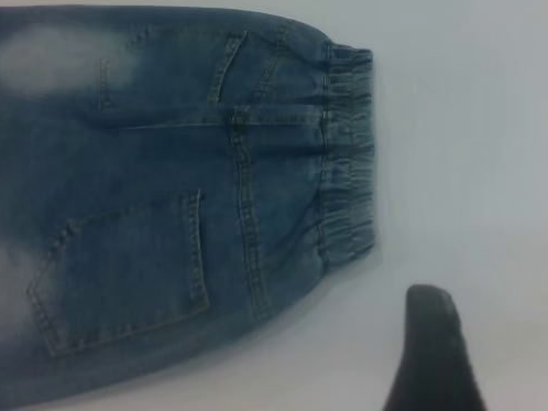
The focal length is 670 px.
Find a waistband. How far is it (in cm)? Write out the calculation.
Position in the image: (346, 159)
Endpoints: (325, 157), (373, 157)
Span in the image = 373 - 325 = 48 px
Actual span: about 3.9 cm
Depth = focal length * actual span / span in the image = 670 * 3.9 / 48 = 54.4 cm
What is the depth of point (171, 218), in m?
0.51
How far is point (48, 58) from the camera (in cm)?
67.0
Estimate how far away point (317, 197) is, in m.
0.51
